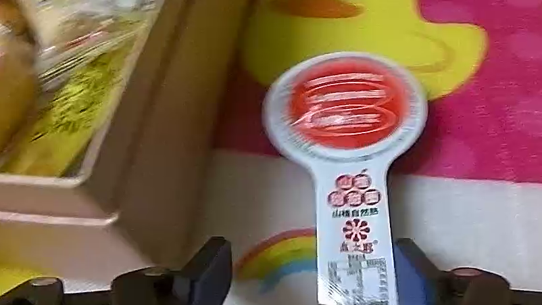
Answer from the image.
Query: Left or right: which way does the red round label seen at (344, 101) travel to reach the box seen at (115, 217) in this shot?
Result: left
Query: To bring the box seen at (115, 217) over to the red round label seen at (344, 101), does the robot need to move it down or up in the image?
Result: up
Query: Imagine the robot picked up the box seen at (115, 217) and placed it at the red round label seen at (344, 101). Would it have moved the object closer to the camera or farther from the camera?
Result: farther
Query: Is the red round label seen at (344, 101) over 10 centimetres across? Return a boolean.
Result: false
